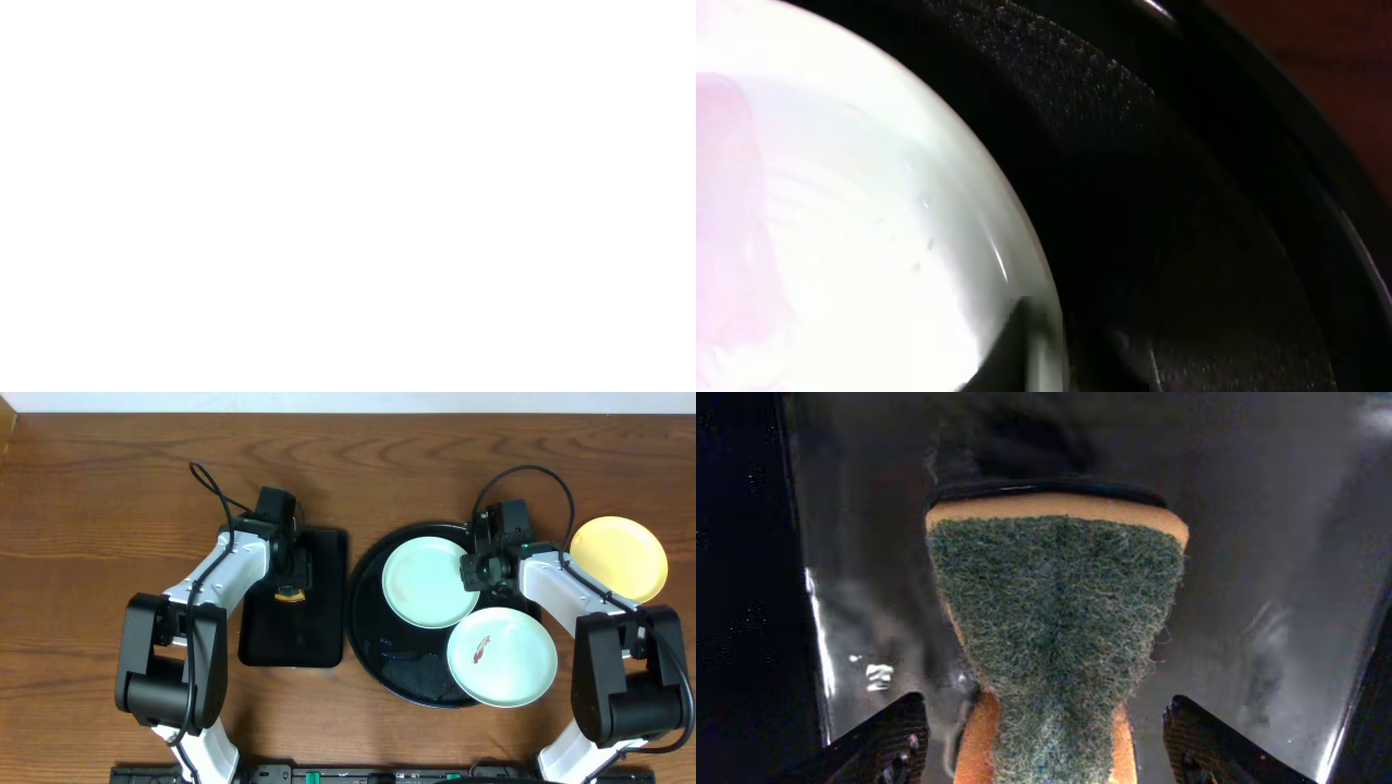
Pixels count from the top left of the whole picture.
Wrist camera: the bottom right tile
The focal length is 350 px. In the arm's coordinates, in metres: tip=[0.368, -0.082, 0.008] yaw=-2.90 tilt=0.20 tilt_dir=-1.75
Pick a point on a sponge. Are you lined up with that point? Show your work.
Sponge: pixel (1055, 631)
Going straight down, the gripper lands at: (1043, 713)
Offset right in the image ≈ 0.003 m
Offset up in the image ≈ 0.025 m
Image right, in the arm's axes = (cos(yaw), sin(yaw)) = (cos(-2.90), sin(-2.90)) = (-0.971, -0.239)
Image up, in the arm's axes = (-sin(yaw), cos(yaw)) = (0.239, -0.971)
Move = offset right × image right + offset up × image up = 0.003 × (-0.971, -0.239) + 0.025 × (0.239, -0.971) = (0.003, -0.025) m
Target = tip + move = (0.368, -0.082) + (0.003, -0.025) = (0.371, -0.107) m
Length of the move = √(0.003² + (-0.025)²) = 0.025 m
Lined up (within 0.02 m)? 0.025 ≥ 0.02, so no
